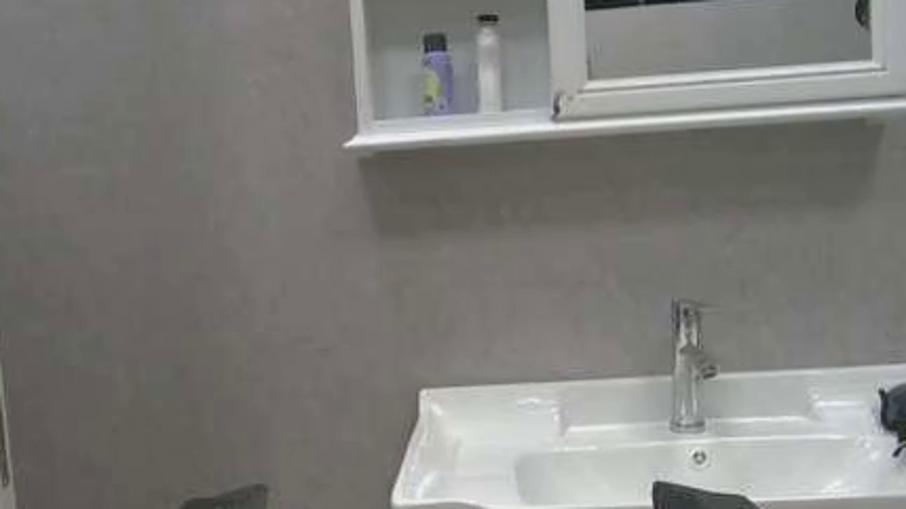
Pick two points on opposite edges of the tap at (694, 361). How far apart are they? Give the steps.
Actual size ~ 19.0 cm
Edges: (693, 432), (695, 303)
Size in pixels = sqrt((695 - 693)**2 + (432 - 303)**2) = 129 px
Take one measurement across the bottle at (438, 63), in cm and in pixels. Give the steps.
Actual size ~ 12.0 cm
Edges: (438, 32), (438, 115)
Size in pixels = 115 - 32 = 83 px
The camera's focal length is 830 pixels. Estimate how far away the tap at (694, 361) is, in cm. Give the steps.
Distance from the camera = focal length * actual size / size in pixels = 830 * 19.0 / 129 = 122.2 cm
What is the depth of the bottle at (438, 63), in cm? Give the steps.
Distance from the camera = focal length * actual size / size in pixels = 830 * 12.0 / 83 = 120.0 cm
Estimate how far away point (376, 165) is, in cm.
128.4
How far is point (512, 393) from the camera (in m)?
1.280
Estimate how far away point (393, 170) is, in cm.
129.1
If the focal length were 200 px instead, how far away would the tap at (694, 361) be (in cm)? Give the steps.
Distance from the camera = focal length * actual size / size in pixels = 200 * 19.0 / 129 = 29.5 cm
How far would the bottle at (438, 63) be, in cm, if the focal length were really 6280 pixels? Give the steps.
Distance from the camera = focal length * actual size / size in pixels = 6280 * 12.0 / 83 = 908.0 cm
